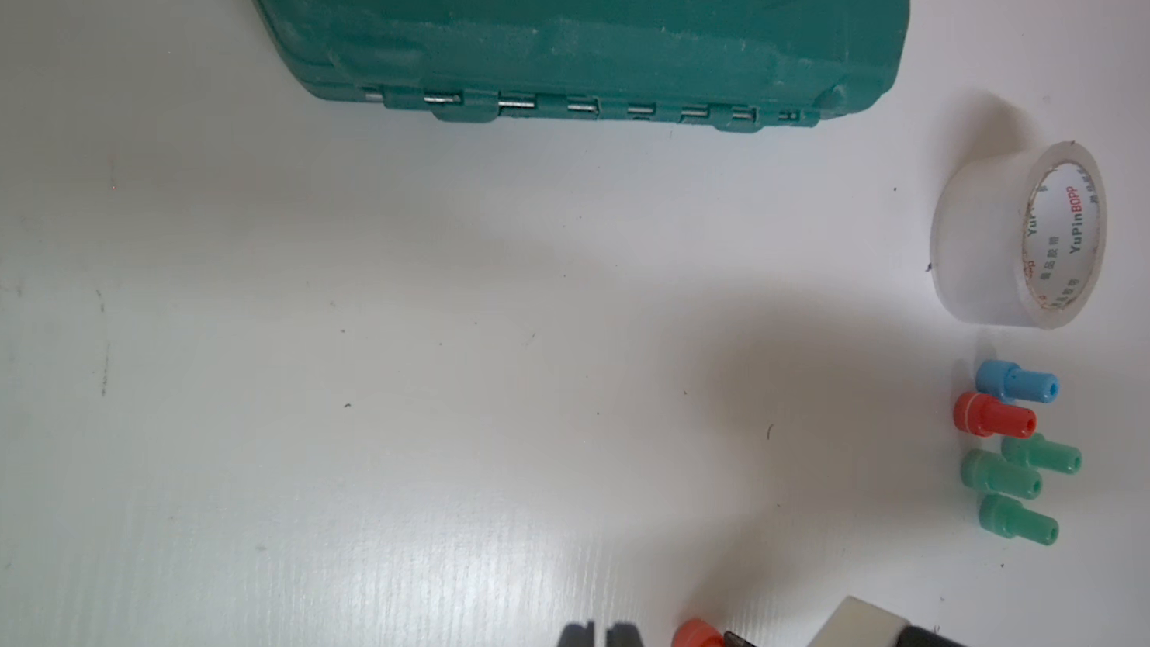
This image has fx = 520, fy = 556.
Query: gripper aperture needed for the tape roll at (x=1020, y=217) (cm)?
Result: 10.7 centimetres
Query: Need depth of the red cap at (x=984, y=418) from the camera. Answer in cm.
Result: 33.0 centimetres
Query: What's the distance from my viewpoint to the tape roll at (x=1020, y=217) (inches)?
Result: 11.0 inches
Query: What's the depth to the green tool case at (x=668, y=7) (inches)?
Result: 6.7 inches
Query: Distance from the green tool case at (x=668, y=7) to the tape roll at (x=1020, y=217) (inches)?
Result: 9.2 inches
